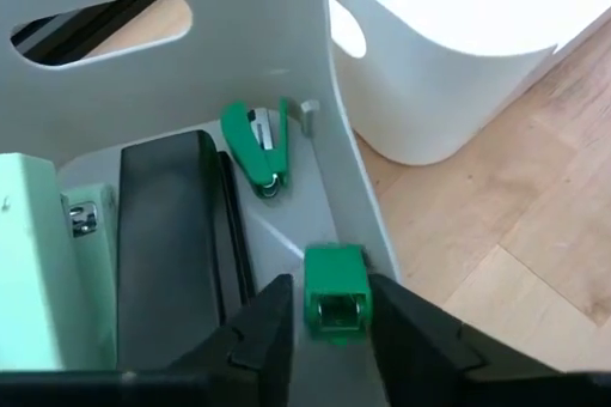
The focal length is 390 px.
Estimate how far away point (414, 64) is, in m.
0.104
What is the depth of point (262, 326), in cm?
7.4
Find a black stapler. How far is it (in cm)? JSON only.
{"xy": [171, 241], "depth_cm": 11.2}
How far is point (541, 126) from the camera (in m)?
0.167
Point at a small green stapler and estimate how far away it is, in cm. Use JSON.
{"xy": [336, 287], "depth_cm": 9.9}
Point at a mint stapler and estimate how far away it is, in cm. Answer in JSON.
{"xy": [4, 263], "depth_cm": 10.5}
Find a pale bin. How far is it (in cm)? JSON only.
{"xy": [267, 54], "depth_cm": 14.0}
